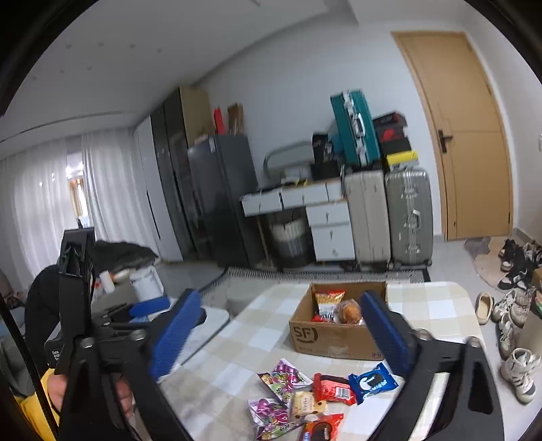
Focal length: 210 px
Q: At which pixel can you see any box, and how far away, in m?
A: (x=334, y=336), 0.35 m
